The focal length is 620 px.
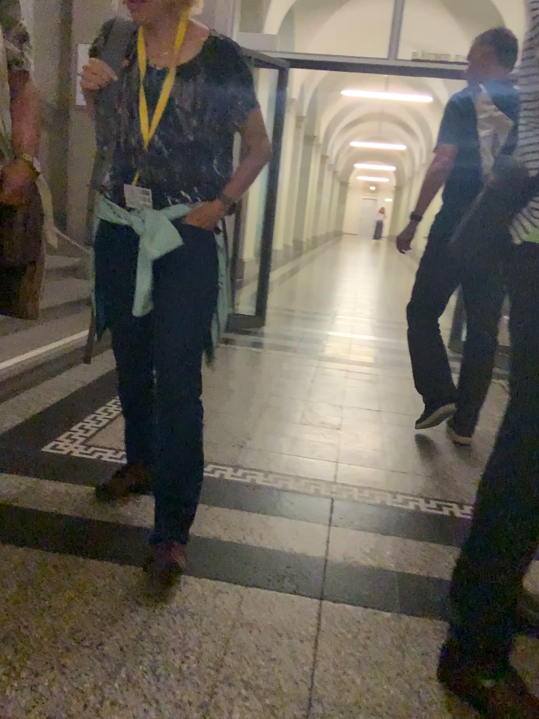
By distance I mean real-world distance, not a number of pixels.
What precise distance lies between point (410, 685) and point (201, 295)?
3.51 ft

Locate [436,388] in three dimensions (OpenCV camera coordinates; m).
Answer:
(0.76, 0.13, 2.82)

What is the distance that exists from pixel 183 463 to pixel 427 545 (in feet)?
2.68

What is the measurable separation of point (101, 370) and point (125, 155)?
1879 mm

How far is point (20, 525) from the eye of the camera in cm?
182

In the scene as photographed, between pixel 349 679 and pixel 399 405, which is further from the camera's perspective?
pixel 399 405

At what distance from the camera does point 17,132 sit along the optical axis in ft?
5.01

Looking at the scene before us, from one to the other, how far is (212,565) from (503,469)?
2.78 feet

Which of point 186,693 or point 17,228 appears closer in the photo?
point 186,693

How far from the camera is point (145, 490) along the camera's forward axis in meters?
2.08

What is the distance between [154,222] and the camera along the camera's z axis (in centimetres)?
160

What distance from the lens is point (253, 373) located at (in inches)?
147

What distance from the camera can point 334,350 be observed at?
455cm

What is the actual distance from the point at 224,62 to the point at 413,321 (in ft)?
5.37

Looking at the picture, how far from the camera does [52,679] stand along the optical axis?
1.25 meters

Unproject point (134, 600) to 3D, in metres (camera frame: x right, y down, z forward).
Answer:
(-0.33, 0.59, 1.52)

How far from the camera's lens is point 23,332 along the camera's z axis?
3399mm

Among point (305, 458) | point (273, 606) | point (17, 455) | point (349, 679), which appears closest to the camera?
point (349, 679)

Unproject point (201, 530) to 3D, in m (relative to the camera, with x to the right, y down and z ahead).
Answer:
(-0.21, 0.52, 1.89)

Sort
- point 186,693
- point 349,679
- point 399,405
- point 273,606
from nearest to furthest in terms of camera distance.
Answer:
point 186,693
point 349,679
point 273,606
point 399,405

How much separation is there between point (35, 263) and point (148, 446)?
27.9 inches

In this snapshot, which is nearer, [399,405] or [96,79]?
[96,79]

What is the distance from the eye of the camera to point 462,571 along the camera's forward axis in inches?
51.9
